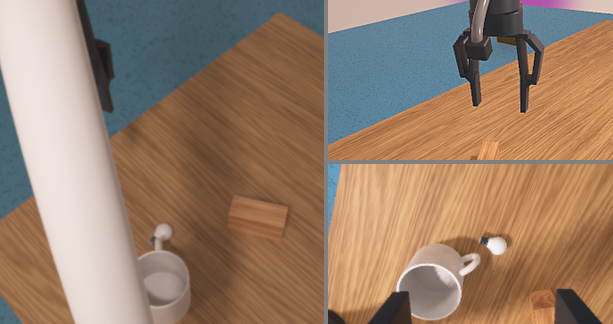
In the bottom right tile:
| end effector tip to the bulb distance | 27.6 centimeters |
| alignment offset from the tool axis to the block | 10.4 centimeters right; 17.4 centimeters down |
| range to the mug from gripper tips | 33.1 centimeters |
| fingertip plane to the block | 24.8 centimeters |
